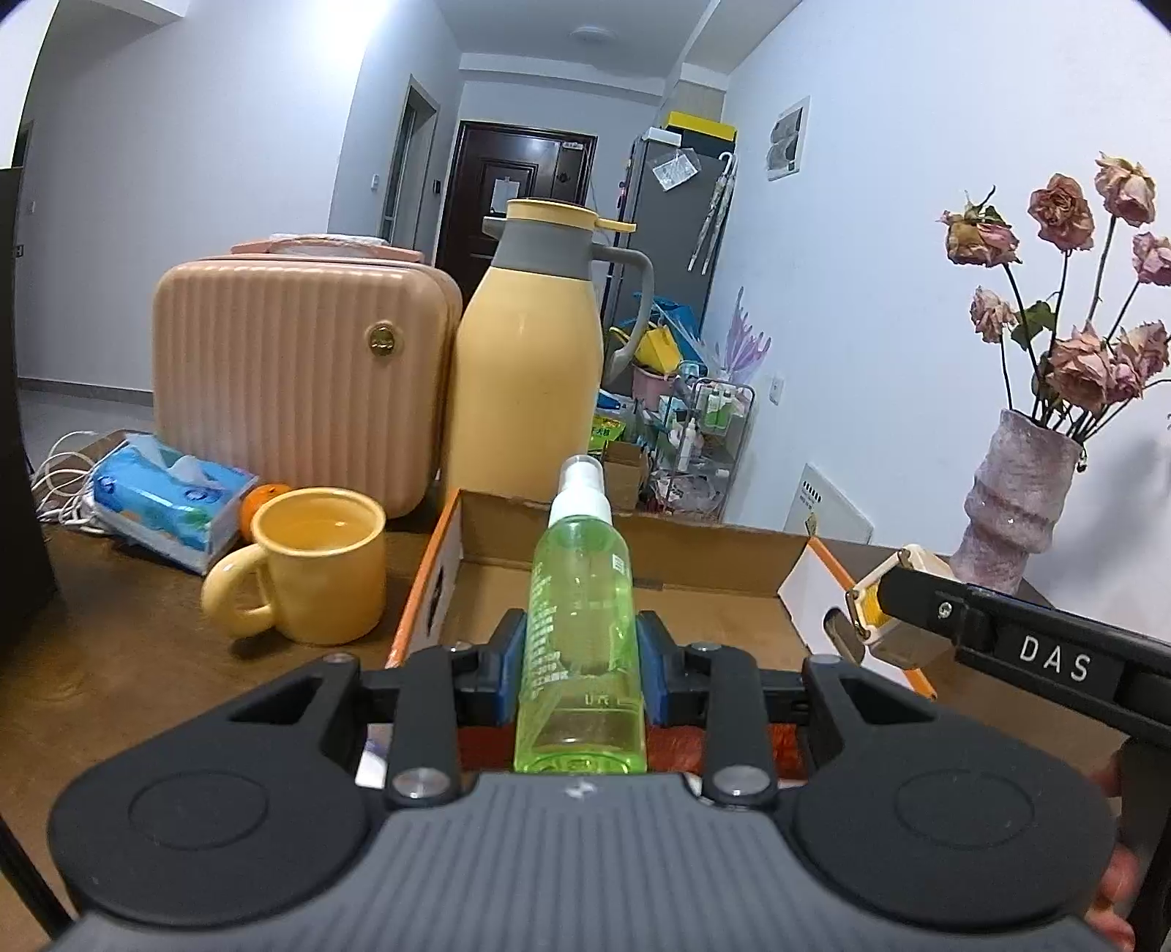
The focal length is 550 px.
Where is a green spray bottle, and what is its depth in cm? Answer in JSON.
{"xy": [582, 630], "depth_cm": 12.8}
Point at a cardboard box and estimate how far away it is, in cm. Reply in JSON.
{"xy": [659, 557], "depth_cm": 47.9}
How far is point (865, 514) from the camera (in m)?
1.220
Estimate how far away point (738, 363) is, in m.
2.272
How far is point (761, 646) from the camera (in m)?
0.429
